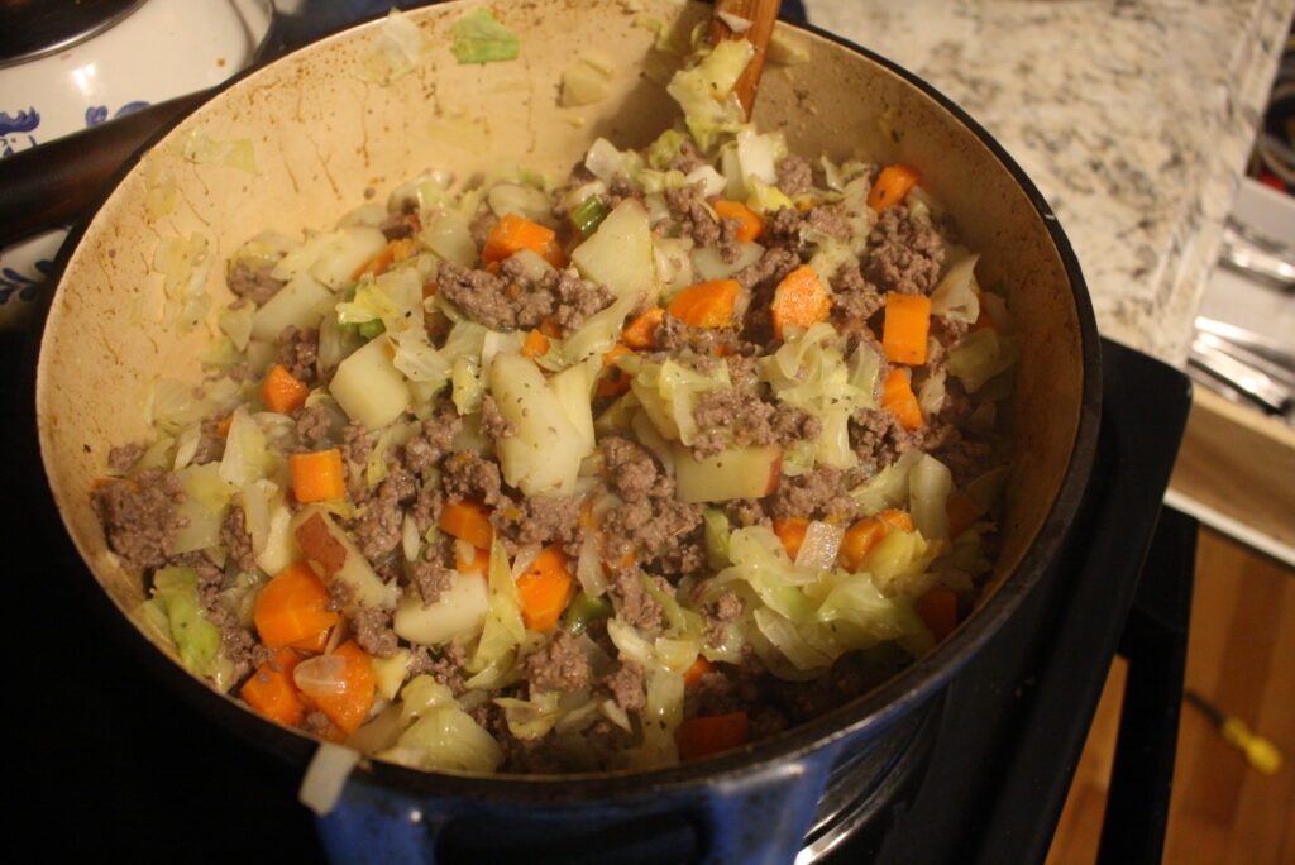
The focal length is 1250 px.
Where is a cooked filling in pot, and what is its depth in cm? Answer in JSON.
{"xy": [577, 457], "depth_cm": 32.2}
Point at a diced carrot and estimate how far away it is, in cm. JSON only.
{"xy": [349, 691], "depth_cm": 30.2}
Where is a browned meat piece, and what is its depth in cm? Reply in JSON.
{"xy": [141, 517], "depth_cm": 30.3}
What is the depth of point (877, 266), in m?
0.363
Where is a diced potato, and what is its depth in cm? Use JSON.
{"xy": [535, 430], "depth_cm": 31.4}
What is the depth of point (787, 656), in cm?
30.8
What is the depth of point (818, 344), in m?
0.341
